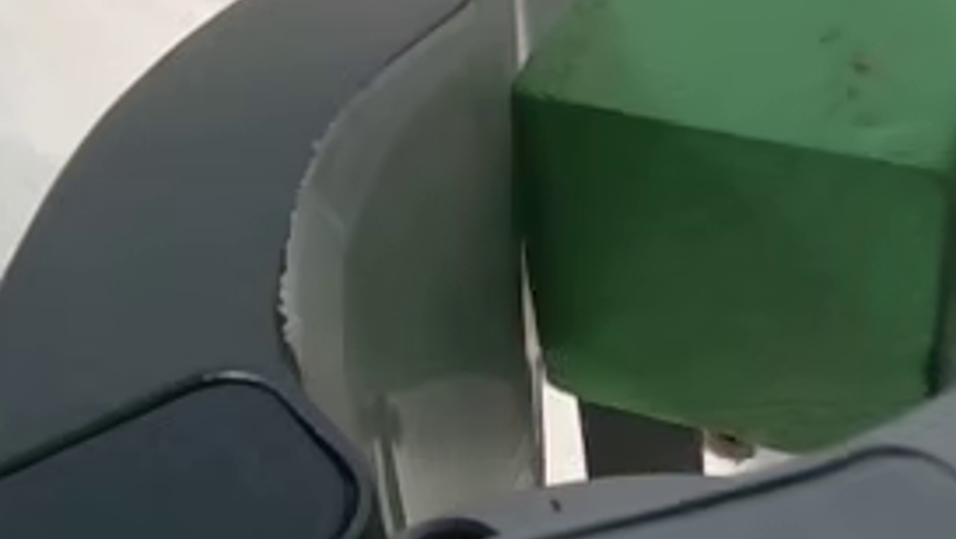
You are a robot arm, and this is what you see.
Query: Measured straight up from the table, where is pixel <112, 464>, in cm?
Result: 9.7
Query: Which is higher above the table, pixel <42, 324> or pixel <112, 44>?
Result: pixel <42, 324>
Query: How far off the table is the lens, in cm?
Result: 12.7
